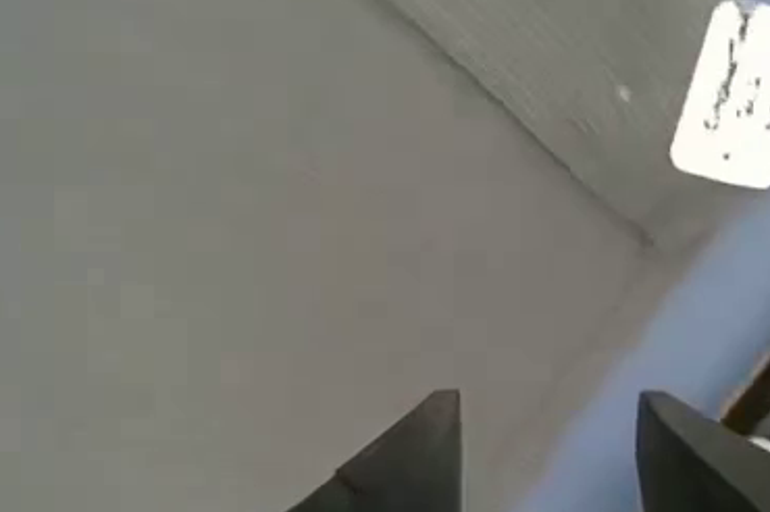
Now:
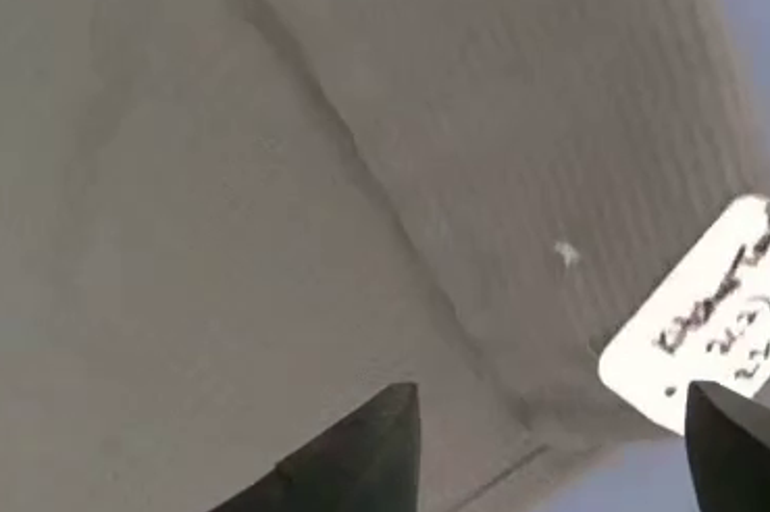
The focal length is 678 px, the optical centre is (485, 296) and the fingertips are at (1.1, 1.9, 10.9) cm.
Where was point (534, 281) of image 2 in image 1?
[608, 118]
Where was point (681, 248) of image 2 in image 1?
[693, 57]
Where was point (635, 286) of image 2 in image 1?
[674, 94]
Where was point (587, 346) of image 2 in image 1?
[663, 152]
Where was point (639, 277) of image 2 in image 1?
[675, 87]
